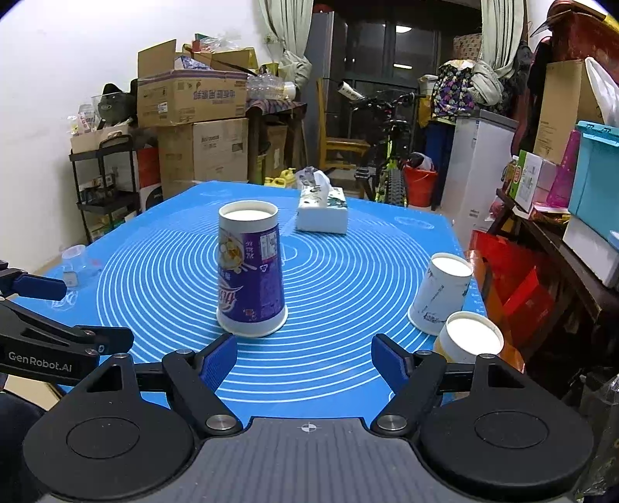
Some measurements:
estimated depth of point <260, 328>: 286 millimetres
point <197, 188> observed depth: 725 millimetres
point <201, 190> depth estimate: 704 millimetres
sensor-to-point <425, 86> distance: 2169 millimetres
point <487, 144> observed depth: 1140 millimetres
